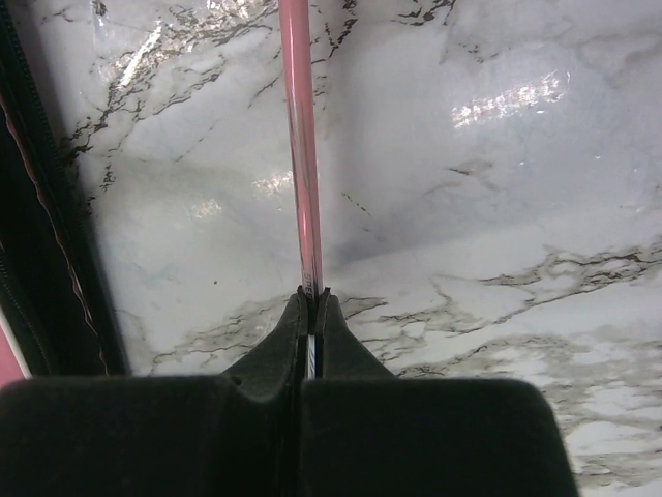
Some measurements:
> The spot at pixel (95,335) and the spot at pixel (566,234): which is further from the camera?
The spot at pixel (95,335)
> Can you tell how far the spot at pixel (620,136) is from the camera?
12.1 centimeters
> Could you estimate how far the spot at pixel (88,239) is from the camera?
17.5 centimeters
